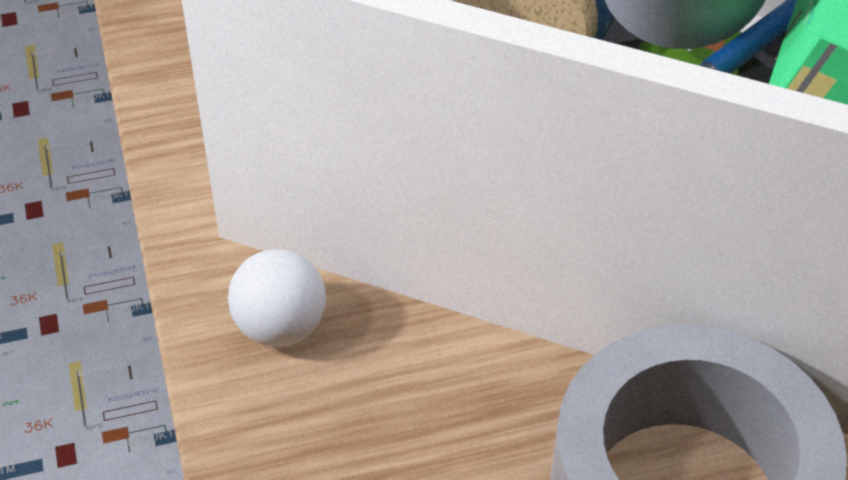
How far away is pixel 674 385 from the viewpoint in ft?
1.993

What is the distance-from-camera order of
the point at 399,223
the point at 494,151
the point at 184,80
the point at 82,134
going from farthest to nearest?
the point at 82,134, the point at 184,80, the point at 399,223, the point at 494,151

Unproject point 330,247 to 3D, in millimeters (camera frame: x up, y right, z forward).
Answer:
(-3, -43, 670)

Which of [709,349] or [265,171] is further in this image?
[265,171]

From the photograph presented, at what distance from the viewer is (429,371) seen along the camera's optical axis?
648mm

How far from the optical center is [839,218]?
537 millimetres

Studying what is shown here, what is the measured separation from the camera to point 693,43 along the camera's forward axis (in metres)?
0.646

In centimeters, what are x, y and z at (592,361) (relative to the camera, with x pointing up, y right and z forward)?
(-4.9, 6.8, 59.3)

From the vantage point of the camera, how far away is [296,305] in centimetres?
62.8

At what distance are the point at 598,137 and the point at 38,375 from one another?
1.162m

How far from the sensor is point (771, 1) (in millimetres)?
786

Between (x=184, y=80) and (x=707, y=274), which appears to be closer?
(x=707, y=274)

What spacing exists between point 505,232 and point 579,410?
84 mm

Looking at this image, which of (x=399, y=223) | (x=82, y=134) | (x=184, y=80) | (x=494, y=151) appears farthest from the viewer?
(x=82, y=134)

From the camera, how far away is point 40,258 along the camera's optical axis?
1699mm

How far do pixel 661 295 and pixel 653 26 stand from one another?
118mm

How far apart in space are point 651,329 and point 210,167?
0.209 m

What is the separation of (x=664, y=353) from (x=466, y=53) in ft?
0.491

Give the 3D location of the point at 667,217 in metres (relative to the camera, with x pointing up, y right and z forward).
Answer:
(0.009, 0.095, 0.571)

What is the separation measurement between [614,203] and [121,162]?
4.269 feet

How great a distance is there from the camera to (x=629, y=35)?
747 mm

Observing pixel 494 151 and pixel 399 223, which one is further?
pixel 399 223

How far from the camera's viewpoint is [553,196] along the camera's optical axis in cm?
58.7
